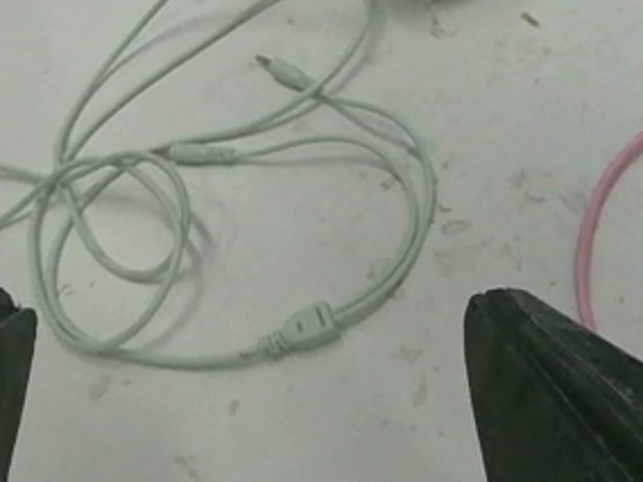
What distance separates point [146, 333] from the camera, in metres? Roughly 0.403 m from the viewpoint.
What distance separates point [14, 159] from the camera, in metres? Roughly 0.511 m from the viewpoint.
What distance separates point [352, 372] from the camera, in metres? Roughly 0.357 m from the viewpoint.
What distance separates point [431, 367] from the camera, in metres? Roughly 0.346 m from the viewpoint.
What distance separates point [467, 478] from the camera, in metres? Roughly 0.318 m from the viewpoint.
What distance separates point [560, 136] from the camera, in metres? Roughly 0.386 m from the viewpoint.
